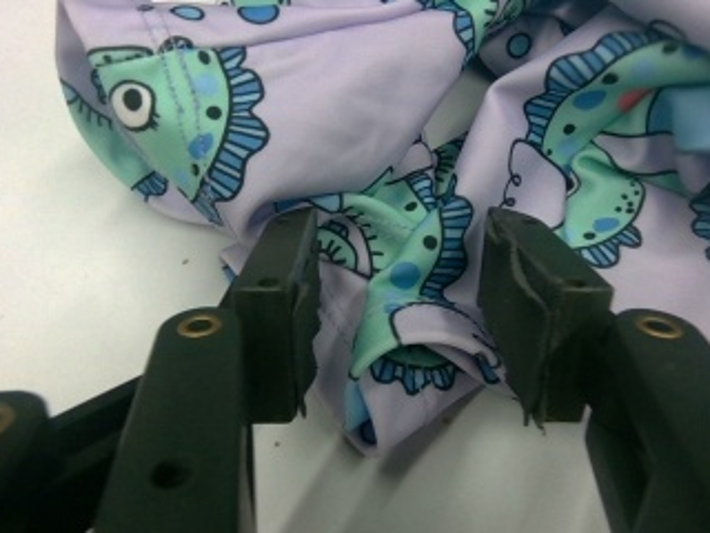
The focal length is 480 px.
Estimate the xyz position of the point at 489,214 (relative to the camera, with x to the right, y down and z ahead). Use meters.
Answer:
(0.026, -0.010, 0.092)

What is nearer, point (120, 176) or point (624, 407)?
point (624, 407)

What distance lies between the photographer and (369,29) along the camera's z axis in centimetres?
9.1

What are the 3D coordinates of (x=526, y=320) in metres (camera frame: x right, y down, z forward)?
(0.027, 0.008, 0.074)

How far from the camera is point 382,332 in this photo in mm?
86

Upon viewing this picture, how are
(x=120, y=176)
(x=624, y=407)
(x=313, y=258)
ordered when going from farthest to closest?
(x=120, y=176)
(x=313, y=258)
(x=624, y=407)

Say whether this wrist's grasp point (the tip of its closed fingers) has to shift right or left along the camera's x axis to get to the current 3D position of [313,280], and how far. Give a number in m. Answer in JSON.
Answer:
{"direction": "left", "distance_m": 0.020}

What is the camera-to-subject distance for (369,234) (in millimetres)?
99

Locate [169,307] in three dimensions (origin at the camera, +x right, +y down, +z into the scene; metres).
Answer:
(-0.042, 0.009, 0.111)

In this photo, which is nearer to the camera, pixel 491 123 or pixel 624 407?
pixel 624 407

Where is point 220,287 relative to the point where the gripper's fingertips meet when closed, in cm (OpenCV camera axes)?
(-4.4, 0.3, 0.1)

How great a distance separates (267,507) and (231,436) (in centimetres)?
4.9

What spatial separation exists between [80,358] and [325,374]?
5.6 cm

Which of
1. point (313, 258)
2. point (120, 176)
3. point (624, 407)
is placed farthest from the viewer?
point (120, 176)

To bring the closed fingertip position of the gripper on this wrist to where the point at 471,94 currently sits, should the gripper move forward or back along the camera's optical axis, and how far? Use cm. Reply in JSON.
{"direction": "forward", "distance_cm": 2.6}

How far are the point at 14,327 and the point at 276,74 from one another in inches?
3.25

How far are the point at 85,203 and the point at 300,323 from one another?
82 millimetres

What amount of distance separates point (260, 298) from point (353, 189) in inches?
1.37

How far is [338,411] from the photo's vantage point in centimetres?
9.6

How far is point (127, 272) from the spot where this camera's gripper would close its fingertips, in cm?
6.7

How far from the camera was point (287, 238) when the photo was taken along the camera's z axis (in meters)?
0.085

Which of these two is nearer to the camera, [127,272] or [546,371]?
[546,371]

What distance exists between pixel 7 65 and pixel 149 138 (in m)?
0.102

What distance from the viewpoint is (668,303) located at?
3.83 inches

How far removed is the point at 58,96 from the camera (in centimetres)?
14.2

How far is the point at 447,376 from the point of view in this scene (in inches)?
3.59

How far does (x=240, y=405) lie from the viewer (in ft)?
0.188
